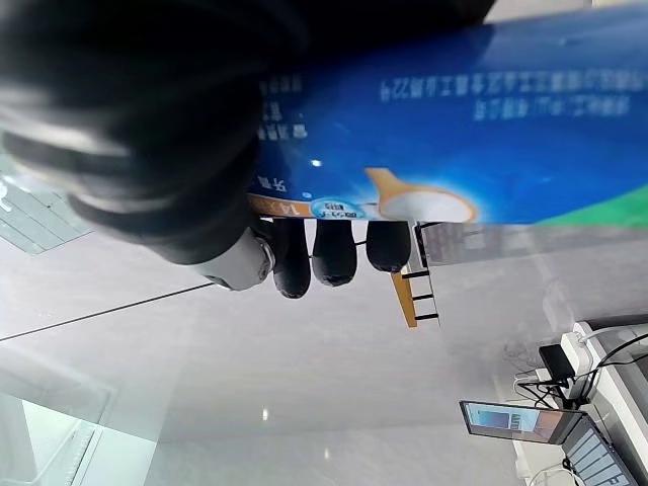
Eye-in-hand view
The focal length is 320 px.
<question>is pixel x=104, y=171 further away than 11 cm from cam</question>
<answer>no</answer>
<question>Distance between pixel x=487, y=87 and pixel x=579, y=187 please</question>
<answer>3.3 cm</answer>
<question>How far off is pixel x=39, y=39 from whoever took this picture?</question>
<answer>4.5 cm</answer>
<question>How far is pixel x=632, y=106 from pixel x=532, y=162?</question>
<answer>1.9 cm</answer>
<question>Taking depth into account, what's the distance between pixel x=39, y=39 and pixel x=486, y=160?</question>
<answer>8.6 cm</answer>
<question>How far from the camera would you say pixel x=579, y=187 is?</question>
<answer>7.6 cm</answer>
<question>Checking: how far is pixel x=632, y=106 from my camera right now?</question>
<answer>6.2 cm</answer>
